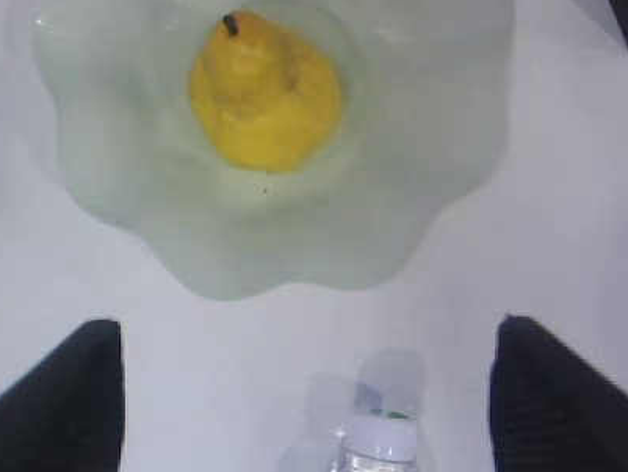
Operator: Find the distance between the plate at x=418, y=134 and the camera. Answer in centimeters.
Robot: 37.4 centimeters
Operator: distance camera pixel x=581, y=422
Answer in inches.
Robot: 3.5 inches
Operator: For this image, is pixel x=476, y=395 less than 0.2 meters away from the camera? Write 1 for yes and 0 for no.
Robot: 0
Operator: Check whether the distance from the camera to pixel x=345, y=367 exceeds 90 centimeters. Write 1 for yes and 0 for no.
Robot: 0
